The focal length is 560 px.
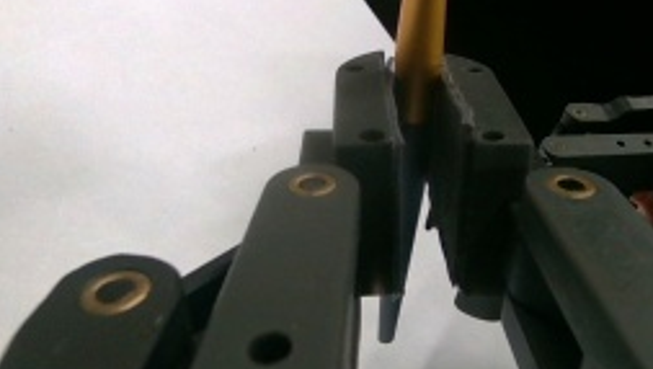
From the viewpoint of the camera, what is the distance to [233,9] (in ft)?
1.147

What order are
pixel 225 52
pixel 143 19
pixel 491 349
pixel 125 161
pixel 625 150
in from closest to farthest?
pixel 625 150 → pixel 125 161 → pixel 143 19 → pixel 225 52 → pixel 491 349

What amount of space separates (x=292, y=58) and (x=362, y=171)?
30.0cm

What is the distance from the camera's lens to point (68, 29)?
9.60 inches

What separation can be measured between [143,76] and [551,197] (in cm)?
22.5

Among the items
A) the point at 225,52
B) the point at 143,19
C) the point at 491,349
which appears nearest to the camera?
the point at 143,19

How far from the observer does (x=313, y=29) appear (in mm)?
415

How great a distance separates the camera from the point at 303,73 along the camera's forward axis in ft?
1.206

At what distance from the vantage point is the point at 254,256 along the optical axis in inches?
2.56

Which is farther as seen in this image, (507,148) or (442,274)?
(442,274)

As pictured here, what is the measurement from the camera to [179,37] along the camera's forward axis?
29.6 centimetres

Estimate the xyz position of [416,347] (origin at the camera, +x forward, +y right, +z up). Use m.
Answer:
(0.290, 0.047, -0.083)

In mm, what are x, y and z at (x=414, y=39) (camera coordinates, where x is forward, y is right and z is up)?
(98, 16, 26)

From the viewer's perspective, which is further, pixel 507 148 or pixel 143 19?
pixel 143 19

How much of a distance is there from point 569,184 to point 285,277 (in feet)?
0.139

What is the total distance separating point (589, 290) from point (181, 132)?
0.731 feet

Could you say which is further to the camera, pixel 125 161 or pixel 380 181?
pixel 125 161

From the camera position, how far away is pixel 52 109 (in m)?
0.216

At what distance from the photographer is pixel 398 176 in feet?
0.275

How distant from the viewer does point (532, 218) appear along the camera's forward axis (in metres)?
0.071

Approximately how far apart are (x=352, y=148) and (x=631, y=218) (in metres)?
0.039

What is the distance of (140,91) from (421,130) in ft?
0.591

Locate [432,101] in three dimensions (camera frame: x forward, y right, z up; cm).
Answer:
(10.5, 2.0, 1.6)
